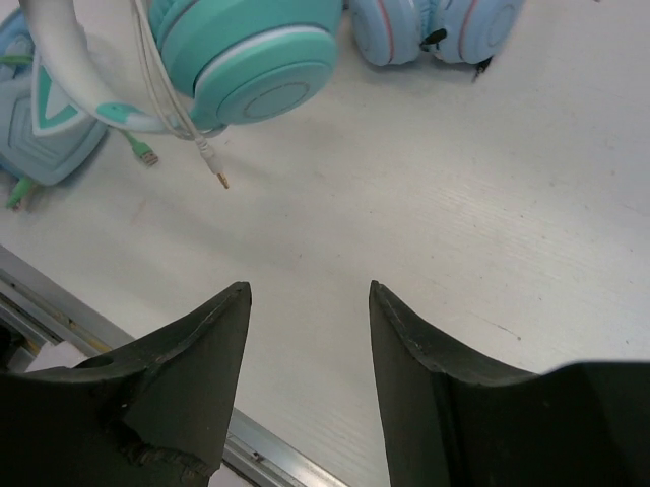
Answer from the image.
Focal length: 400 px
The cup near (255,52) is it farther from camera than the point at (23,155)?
nope
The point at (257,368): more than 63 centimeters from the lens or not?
nope
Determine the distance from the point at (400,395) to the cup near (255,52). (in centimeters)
13 centimeters
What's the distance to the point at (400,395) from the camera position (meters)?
0.10 meters
